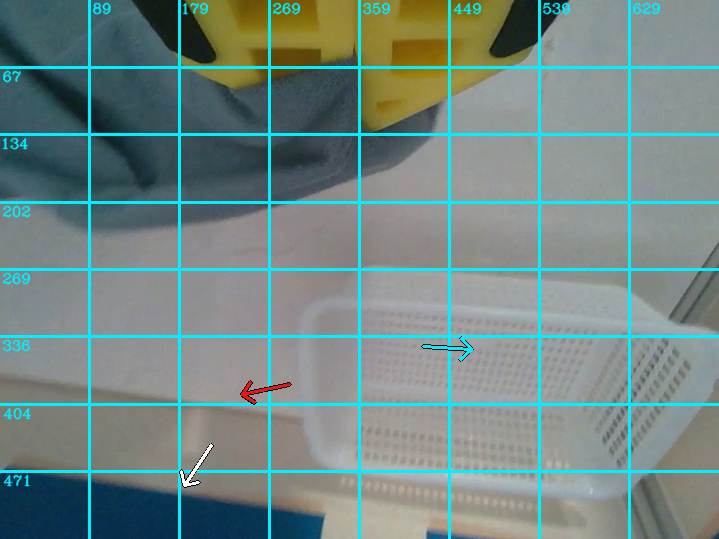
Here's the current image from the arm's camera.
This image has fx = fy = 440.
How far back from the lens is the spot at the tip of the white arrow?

Roughly 551 millimetres from the viewpoint.

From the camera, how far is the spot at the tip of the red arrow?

614 millimetres.

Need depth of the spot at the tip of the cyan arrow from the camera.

Close to 504 millimetres.

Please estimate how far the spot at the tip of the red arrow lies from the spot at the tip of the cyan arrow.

The distance is about 322 millimetres.

